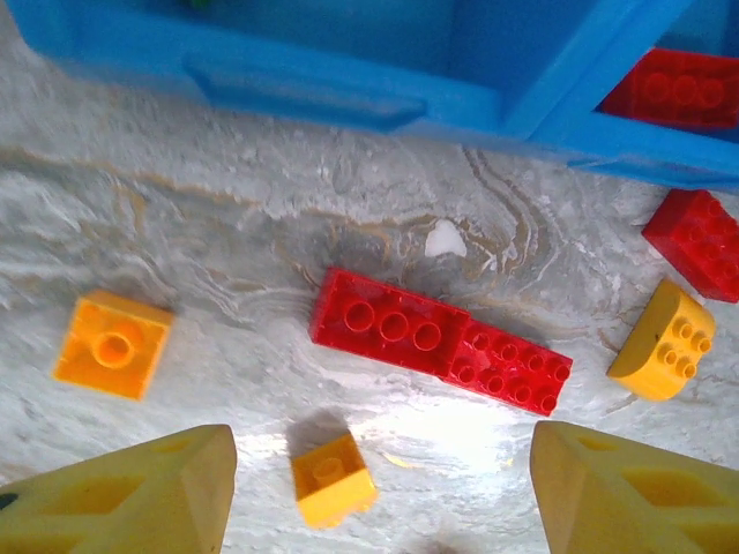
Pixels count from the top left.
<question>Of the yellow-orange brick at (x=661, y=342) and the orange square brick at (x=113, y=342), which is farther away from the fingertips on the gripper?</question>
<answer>yellow-orange brick</answer>
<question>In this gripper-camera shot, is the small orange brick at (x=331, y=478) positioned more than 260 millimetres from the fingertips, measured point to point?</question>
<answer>No.</answer>
